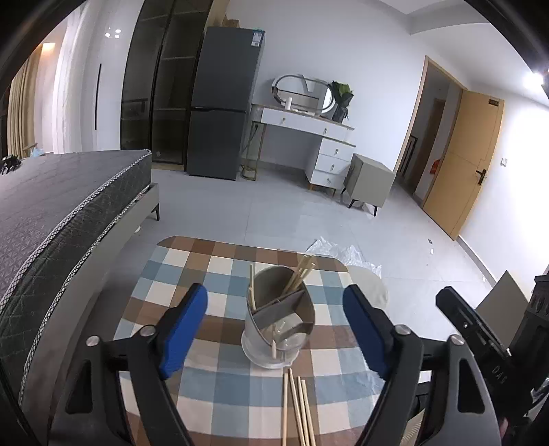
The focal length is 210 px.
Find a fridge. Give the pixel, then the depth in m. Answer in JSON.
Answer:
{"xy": [223, 103], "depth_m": 1.432}

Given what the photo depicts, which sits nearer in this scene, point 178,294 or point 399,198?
point 178,294

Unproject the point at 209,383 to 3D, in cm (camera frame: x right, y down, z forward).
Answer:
(-11.6, 26.8, 29.6)

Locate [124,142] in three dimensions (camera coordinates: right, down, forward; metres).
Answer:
(-1.529, -0.933, 1.621)

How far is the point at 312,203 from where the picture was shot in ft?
5.97

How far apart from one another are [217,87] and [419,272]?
2.12 m

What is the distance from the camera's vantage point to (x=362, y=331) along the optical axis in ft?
0.29

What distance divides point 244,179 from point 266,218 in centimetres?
66.2

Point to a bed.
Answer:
[51, 219]

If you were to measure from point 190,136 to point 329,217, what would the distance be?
136.7cm

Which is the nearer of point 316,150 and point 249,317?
point 249,317

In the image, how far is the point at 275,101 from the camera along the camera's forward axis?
6.090 feet

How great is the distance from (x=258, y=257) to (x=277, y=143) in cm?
190.8

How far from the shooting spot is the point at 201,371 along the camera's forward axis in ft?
1.02

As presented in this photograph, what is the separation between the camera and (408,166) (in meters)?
3.54

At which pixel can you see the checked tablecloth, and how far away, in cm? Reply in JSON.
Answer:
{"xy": [220, 271], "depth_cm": 53.0}

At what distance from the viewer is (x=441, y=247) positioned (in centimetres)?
173.9

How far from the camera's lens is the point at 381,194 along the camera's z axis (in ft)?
5.82

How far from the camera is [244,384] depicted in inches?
12.22

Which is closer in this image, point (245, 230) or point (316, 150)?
point (245, 230)
